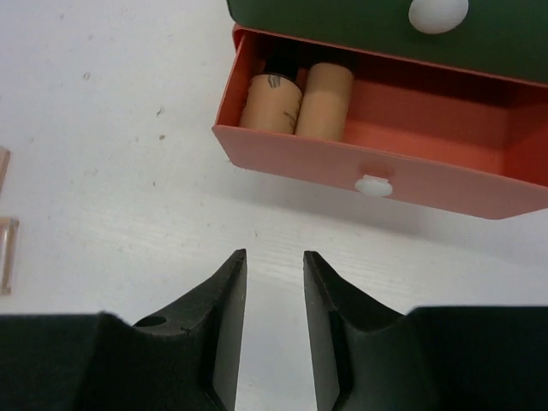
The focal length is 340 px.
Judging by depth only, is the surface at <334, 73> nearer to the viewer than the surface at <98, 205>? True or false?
True

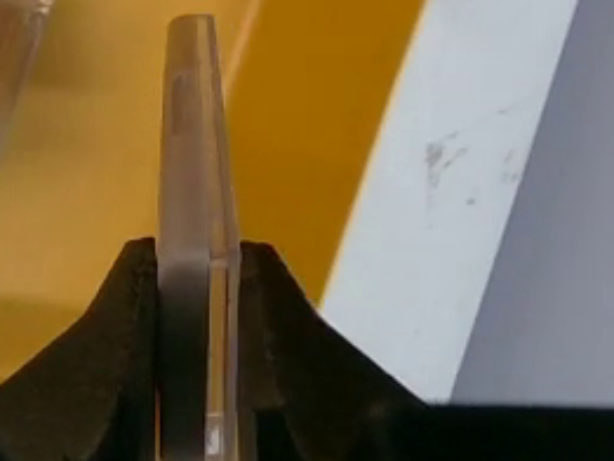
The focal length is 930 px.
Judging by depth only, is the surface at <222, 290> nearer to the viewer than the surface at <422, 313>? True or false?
True

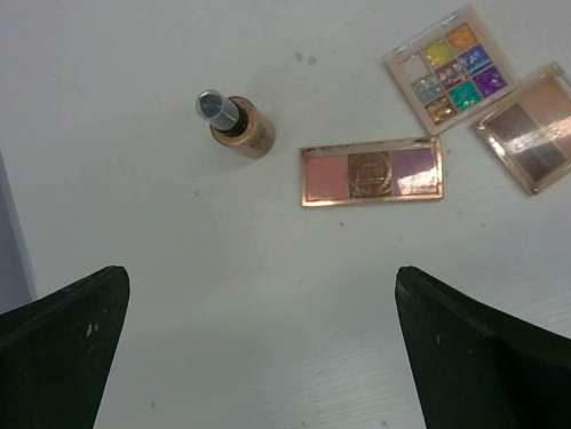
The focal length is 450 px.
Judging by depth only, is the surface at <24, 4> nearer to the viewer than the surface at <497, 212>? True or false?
False

